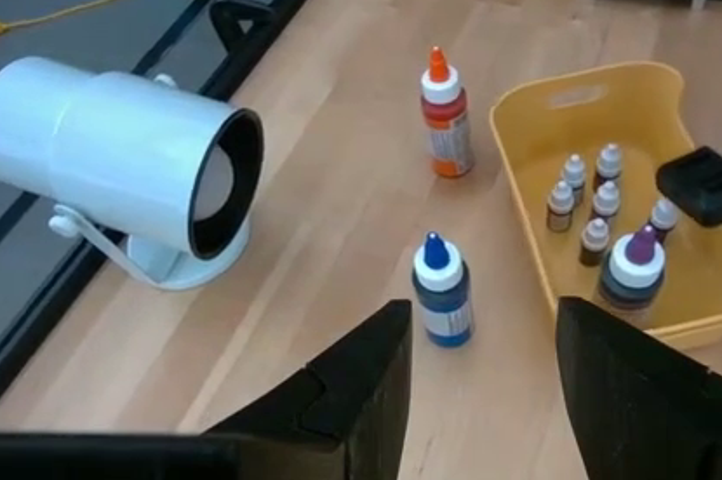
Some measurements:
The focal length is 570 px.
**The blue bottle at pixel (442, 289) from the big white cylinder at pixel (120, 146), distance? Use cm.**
21.1 centimeters

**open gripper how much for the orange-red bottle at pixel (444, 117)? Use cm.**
3.4 centimeters

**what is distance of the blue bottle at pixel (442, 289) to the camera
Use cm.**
32.6 centimeters

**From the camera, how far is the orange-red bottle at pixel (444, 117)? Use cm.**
42.0 centimeters

